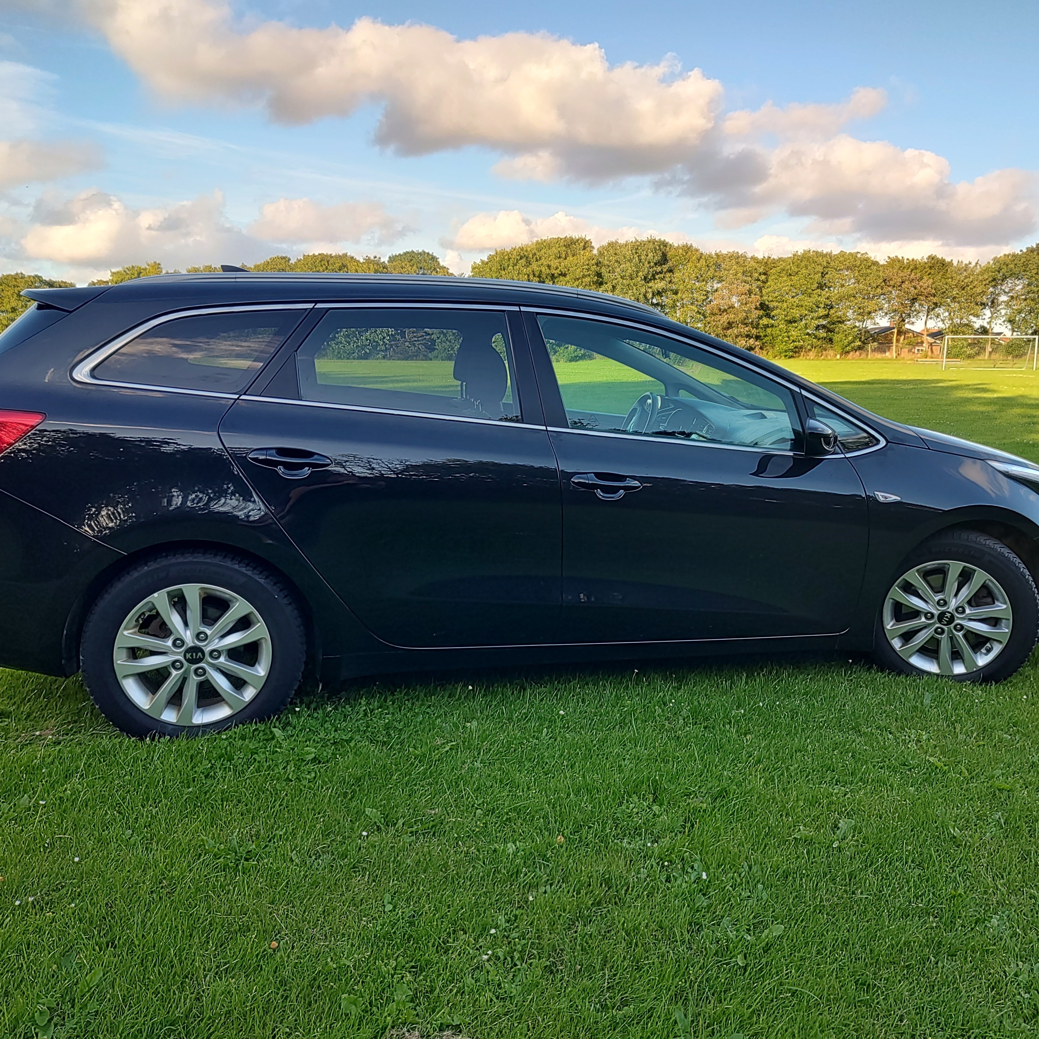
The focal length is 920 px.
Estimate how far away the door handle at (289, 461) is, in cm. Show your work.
Opposite edges: (246, 455), (328, 466)
True size: about 24.2 cm
Size in pixels = sqrt((328 - 246)^2 + (466 - 455)^2) = 83 px
Depth = focal length * true size / size in pixels = 920 * 24.2 / 83 = 268.2 cm
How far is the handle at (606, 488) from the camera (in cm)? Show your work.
Opposite edges: (572, 476), (639, 490)
True size: about 22.1 cm
Size in pixels = sqrt((639 - 572)^2 + (490 - 476)^2) = 68 px
Depth = focal length * true size / size in pixels = 920 * 22.1 / 68 = 299.0 cm
